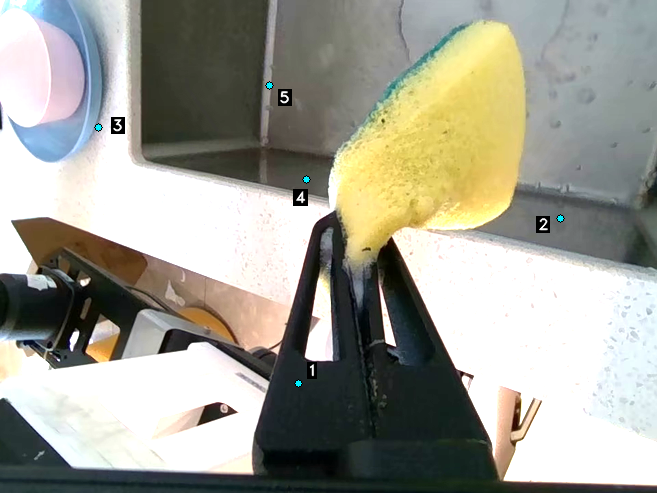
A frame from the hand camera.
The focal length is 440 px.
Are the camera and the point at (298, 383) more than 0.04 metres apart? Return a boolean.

True

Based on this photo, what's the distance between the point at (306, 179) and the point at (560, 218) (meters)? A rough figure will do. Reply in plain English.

Roughly 0.23 metres.

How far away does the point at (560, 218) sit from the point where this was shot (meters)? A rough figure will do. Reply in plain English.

About 0.39 metres from the camera.

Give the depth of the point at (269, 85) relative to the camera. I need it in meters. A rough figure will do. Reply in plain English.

It's 0.63 metres away.

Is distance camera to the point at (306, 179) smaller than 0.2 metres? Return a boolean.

False

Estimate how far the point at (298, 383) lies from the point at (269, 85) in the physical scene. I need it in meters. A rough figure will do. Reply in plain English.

They're about 0.61 metres apart.

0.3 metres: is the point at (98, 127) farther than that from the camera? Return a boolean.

True

